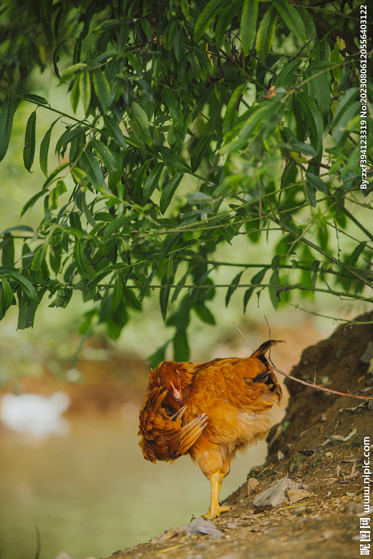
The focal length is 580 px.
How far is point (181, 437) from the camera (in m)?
1.115
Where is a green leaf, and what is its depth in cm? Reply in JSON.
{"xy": [29, 141], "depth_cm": 102.6}
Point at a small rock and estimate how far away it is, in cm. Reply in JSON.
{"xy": [274, 494], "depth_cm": 104.3}
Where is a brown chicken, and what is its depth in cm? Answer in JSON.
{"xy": [209, 412], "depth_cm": 112.7}
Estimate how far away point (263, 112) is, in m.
0.802
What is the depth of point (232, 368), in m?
1.163
